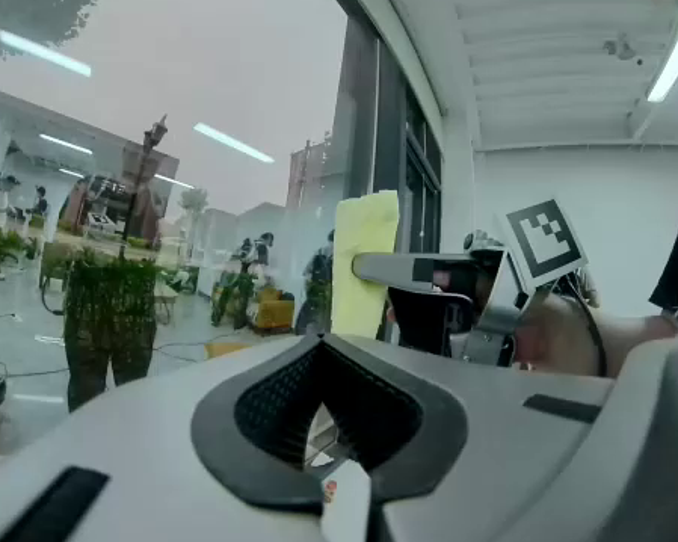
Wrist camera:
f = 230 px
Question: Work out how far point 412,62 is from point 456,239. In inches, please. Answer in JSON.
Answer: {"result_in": 47.3}

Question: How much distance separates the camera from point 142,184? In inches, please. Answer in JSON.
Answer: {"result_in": 15.5}

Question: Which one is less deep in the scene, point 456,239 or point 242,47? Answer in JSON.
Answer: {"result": "point 242,47"}

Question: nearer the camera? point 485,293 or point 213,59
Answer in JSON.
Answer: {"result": "point 485,293"}

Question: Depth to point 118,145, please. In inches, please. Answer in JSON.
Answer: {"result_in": 12.7}

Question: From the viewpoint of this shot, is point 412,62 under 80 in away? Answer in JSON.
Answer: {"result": true}

